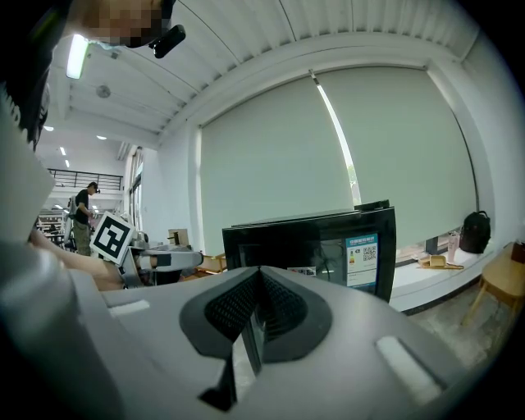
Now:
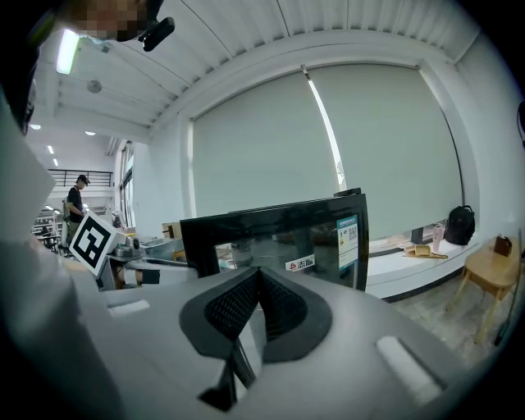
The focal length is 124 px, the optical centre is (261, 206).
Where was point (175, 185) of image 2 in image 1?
[182, 192]
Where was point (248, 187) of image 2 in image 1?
[257, 195]
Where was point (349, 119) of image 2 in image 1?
[361, 123]
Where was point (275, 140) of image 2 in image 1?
[284, 147]
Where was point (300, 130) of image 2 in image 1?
[310, 136]
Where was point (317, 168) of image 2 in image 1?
[329, 175]
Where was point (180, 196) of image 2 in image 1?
[187, 202]
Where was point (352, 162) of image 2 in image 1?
[365, 168]
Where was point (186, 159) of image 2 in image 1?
[194, 166]
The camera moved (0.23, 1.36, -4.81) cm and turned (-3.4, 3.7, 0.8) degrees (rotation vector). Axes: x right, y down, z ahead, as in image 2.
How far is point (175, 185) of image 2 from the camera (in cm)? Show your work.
In image 1: (182, 192)
Lens distortion: too large to triangulate
Depth by eye: about 137.4 cm
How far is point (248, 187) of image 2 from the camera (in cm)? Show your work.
In image 1: (257, 195)
Lens distortion: small
Corrected for the turn = (257, 195) rotated by (3.4, -3.7, -0.8) degrees = (249, 188)
Disparity in x = 249 - 248 = 1 px, too small to triangulate
Depth by eye: about 121.2 cm
